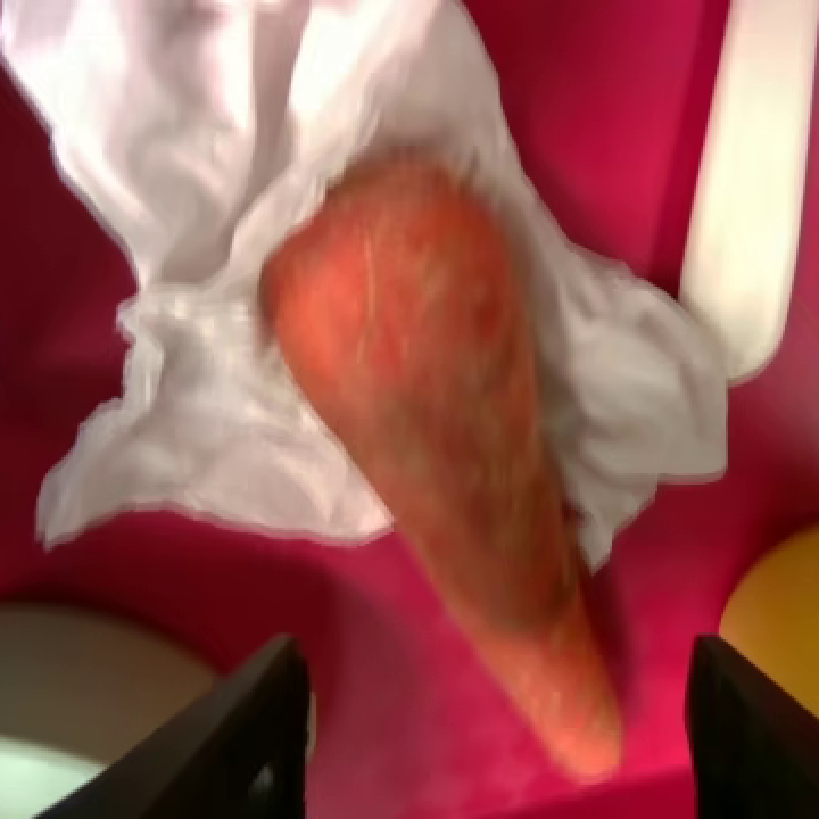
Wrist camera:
gripper aim correction toward the white tissue near 212,101 ... 35 mm left; 67 mm up
measured depth of the white tissue near 212,101 ... 90 mm
